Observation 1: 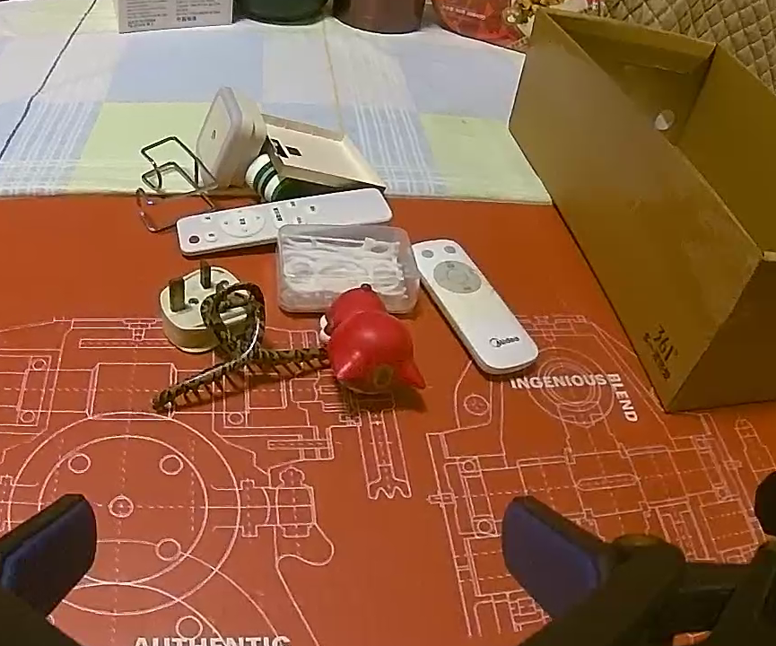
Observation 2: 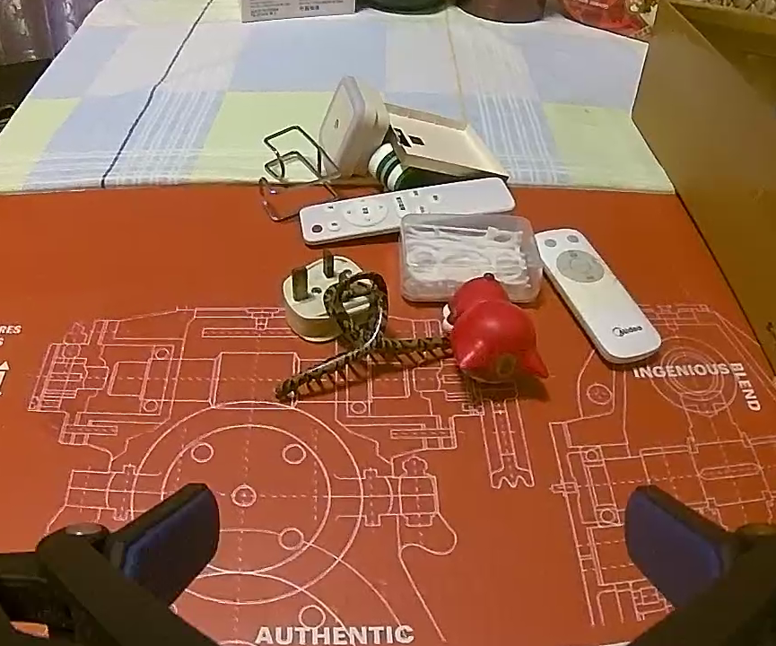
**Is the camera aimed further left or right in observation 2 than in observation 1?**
left

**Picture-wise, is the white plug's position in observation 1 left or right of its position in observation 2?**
left

